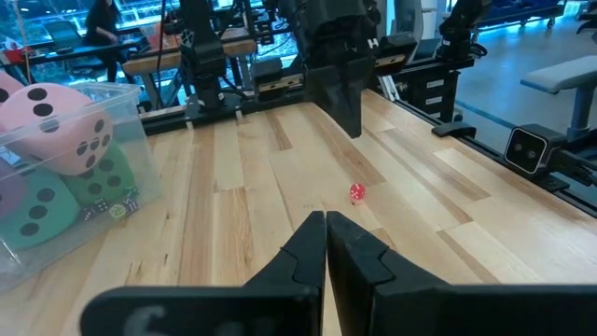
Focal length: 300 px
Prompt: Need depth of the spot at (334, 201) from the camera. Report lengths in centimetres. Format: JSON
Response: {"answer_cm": 36.4}

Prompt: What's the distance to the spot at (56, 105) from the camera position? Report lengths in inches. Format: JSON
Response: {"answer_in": 12.7}

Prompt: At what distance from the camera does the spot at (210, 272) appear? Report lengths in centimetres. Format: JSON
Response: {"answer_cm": 29.5}

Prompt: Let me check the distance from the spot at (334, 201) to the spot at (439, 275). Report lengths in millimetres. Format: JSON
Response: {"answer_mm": 144}

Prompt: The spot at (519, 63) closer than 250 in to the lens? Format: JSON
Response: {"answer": true}

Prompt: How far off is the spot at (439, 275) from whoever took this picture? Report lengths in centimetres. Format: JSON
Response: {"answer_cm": 25.4}

